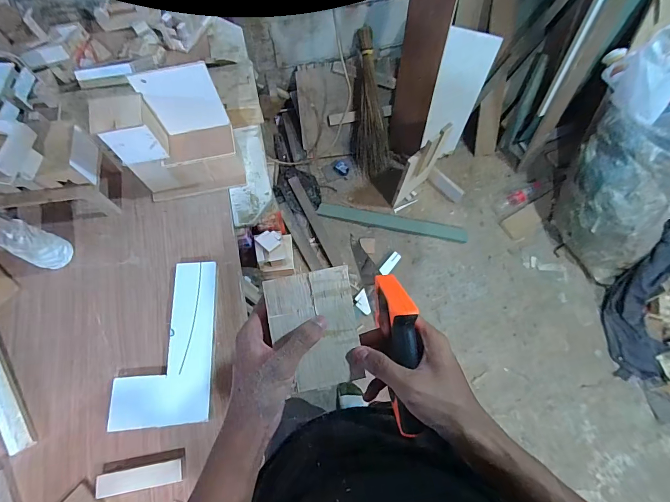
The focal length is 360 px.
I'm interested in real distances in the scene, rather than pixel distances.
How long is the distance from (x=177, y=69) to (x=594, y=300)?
158.8cm

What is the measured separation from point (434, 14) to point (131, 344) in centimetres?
120.2

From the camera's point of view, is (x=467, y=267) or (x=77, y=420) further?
(x=467, y=267)

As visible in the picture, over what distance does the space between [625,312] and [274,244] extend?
134.9 centimetres

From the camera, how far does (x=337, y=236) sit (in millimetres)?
1511

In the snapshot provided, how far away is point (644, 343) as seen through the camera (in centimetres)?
133.6

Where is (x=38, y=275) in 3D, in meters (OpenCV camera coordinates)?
(-0.590, 0.048, 0.717)

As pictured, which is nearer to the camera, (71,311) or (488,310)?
(71,311)

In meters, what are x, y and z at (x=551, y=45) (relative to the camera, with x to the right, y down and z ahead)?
(0.790, -0.752, 1.318)

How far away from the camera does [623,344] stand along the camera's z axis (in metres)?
1.344

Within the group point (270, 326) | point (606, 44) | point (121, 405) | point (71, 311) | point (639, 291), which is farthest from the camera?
point (639, 291)

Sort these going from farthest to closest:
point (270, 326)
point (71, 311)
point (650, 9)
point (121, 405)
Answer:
point (650, 9) > point (71, 311) > point (121, 405) > point (270, 326)

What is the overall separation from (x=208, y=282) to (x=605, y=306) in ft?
4.822

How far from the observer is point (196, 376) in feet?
2.108

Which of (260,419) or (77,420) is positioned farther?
(77,420)

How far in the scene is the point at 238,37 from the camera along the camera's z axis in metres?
0.909

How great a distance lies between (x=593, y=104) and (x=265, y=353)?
1662 millimetres

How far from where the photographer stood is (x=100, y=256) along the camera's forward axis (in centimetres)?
73.0

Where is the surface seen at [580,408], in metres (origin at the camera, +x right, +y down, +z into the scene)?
(0.884, 0.566, 1.296)

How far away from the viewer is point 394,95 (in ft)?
4.719

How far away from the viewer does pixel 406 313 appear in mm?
334

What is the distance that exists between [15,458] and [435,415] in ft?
2.362

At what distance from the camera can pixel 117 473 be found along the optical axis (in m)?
0.597
